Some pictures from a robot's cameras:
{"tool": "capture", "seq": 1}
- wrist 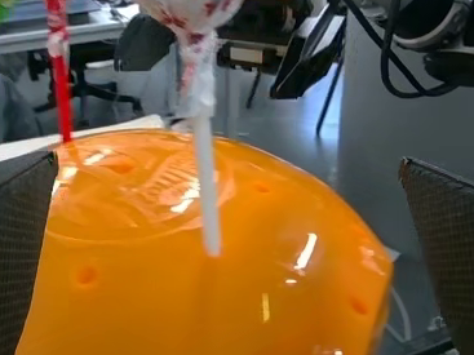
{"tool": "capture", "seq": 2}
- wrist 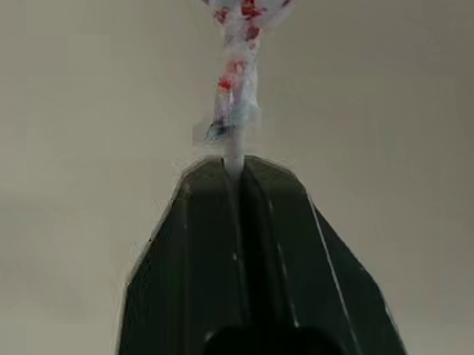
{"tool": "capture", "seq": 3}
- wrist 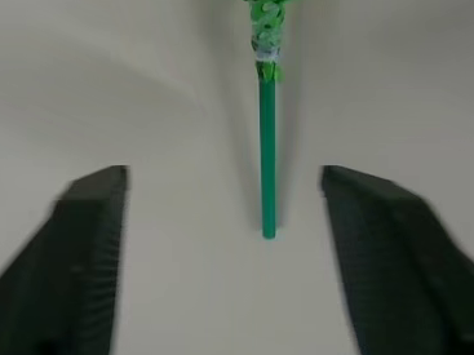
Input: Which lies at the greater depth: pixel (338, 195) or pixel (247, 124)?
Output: Pixel (247, 124) lies farther out.
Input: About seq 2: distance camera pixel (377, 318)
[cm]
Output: The camera is 6.5 cm from pixel (377, 318).
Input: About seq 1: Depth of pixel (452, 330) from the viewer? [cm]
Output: Looks like 8.7 cm.
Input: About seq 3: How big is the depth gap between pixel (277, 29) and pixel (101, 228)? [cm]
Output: My estimate is 5.0 cm.
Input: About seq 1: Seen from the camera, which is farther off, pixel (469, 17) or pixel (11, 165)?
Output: Farther: pixel (469, 17)
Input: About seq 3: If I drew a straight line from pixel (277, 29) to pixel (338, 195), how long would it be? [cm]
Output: The distance is about 4.8 cm.
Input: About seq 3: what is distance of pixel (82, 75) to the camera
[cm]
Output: It's about 14.2 cm away.
